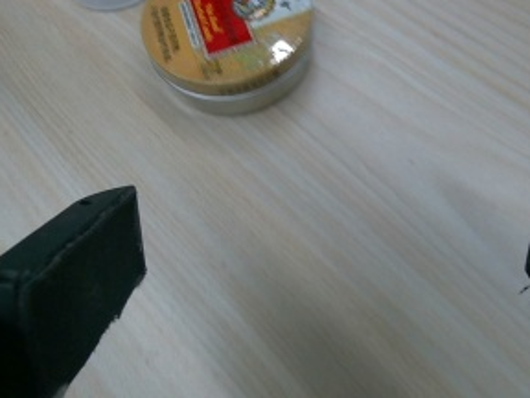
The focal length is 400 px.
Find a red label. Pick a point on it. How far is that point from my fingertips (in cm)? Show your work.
Where the fingertips would meet: pixel (330, 199), depth ≈ 11.2 cm
Red label: pixel (225, 34), depth ≈ 15.9 cm
Forward = object depth - fingertip depth = 15.9 - 11.2 = 4.7 cm
Right of the fingertips ≈ -3.8 cm
Down from the fingertips ≈ -6.3 cm
Total distance = √(forward² + right² + down²) = √(4.7² + (-3.8)² + (-6.3)²) = 8.7 cm
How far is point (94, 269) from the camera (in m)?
0.072
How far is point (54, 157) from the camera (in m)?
0.165
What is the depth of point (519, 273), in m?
0.141
